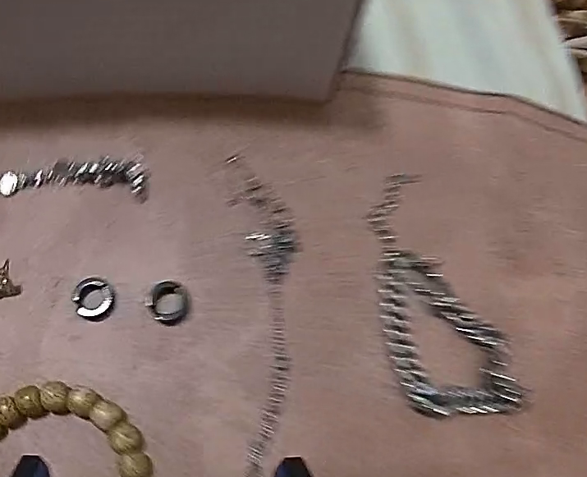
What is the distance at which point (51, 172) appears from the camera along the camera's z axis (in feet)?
0.546

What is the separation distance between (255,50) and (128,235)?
0.079 meters

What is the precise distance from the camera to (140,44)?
0.530 feet

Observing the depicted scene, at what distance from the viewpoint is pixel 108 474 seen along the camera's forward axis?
0.132 m

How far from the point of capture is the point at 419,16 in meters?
0.233

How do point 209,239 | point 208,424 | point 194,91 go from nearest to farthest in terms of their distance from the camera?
point 208,424 < point 209,239 < point 194,91

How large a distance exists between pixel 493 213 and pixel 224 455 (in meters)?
0.137

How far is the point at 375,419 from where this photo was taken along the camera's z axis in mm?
154

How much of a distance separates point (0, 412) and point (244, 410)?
0.254 ft

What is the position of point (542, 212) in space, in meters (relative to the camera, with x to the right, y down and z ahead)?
(0.108, -0.016, 0.200)

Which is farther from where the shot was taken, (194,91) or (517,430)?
(194,91)

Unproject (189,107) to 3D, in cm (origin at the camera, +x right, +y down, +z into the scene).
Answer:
(-3.7, -5.1, 18.7)

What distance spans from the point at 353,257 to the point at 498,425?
7.9cm

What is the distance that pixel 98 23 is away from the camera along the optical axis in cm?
14.9

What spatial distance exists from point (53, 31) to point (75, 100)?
38 millimetres

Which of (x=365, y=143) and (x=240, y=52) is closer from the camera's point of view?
(x=240, y=52)

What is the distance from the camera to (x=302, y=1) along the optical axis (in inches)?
5.87

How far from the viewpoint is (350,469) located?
0.481ft

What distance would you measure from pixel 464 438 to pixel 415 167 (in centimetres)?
10.0

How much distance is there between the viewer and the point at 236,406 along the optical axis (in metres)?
0.147

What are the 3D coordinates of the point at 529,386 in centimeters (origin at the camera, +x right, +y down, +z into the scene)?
(9.1, 4.9, 16.9)

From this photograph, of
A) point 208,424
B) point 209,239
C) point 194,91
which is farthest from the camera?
point 194,91
